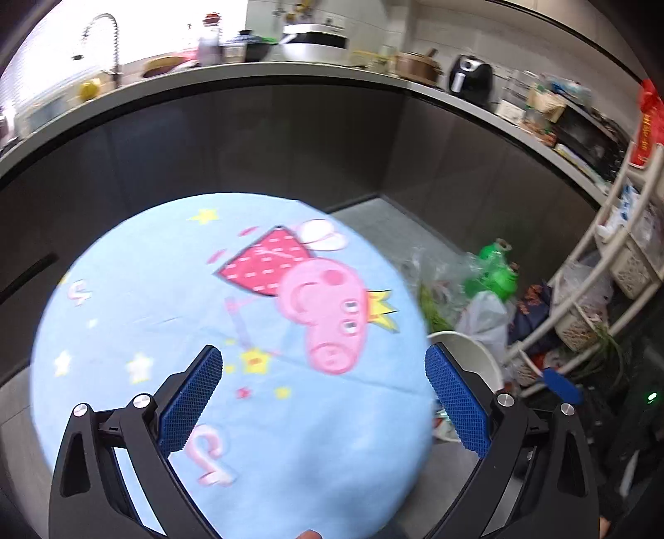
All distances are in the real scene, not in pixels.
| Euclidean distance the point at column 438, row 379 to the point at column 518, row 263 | 1304 mm |
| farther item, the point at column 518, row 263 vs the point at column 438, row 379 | the point at column 518, row 263 |
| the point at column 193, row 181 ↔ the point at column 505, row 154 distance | 1289 mm |
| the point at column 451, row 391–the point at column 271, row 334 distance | 207 mm |
